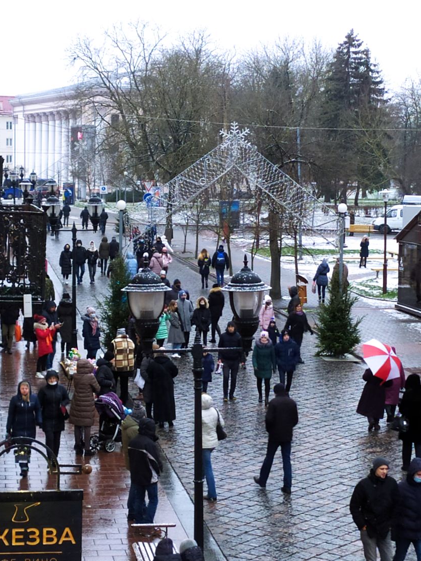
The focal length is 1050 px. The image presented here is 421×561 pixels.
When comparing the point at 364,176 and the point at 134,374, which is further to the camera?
the point at 364,176

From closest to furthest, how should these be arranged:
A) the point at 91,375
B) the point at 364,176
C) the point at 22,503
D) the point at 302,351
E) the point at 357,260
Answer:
the point at 22,503 → the point at 91,375 → the point at 302,351 → the point at 357,260 → the point at 364,176

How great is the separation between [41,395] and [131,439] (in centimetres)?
236

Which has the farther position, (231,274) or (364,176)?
(364,176)

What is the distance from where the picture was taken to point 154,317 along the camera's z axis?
11.1m

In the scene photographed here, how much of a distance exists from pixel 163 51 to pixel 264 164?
29.0 m

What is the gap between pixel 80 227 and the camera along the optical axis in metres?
58.3

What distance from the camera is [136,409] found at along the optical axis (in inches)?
508

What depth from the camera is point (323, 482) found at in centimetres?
1432

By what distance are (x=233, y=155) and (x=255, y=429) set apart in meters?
12.2

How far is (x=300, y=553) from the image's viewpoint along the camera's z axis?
11675mm

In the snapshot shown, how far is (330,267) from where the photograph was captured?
133 ft

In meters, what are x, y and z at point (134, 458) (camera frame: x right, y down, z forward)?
(-0.87, 2.03, 11.98)

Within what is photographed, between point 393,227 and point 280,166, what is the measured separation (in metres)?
28.8

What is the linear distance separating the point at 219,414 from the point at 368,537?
3569 mm

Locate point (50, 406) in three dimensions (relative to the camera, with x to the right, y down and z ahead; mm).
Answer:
(-2176, 1708, 14212)

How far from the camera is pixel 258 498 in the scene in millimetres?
13598

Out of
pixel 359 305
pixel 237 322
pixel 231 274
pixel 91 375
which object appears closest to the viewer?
pixel 237 322

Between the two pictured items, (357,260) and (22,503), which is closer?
(22,503)

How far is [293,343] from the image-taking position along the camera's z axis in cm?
1946

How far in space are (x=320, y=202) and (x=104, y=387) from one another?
13.7 meters

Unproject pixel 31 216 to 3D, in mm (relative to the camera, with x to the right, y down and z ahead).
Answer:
(-2090, -746, 12237)

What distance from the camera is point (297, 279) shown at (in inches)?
1202
